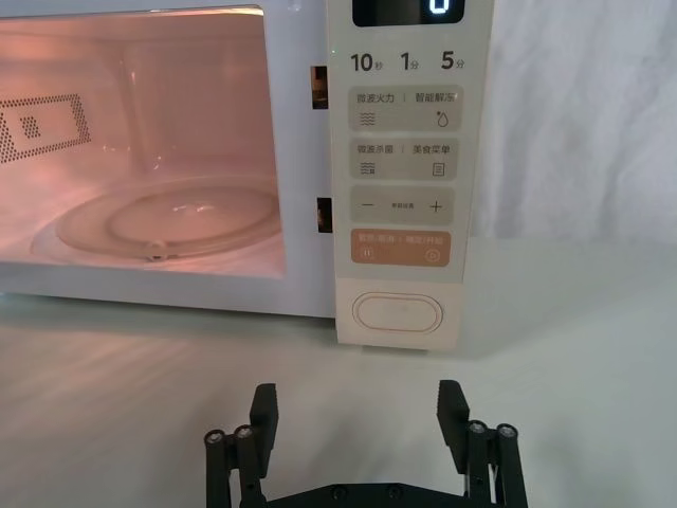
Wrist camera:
* **control panel position in the image:** (398, 315)
* **the spot at pixel (595, 148) camera range:** 0.495 m.
